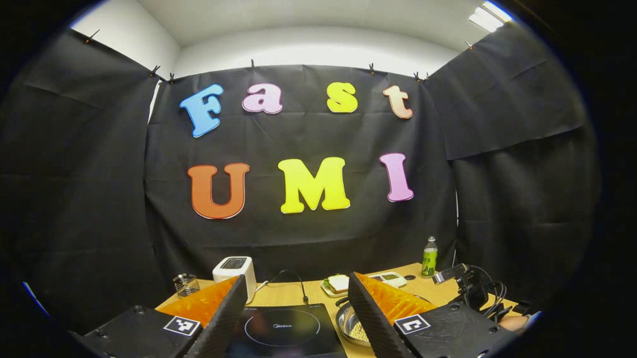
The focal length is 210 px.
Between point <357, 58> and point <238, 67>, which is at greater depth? point <357, 58>
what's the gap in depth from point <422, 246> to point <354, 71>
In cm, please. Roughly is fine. approximately 30 centimeters
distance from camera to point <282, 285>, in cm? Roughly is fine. approximately 73 centimeters
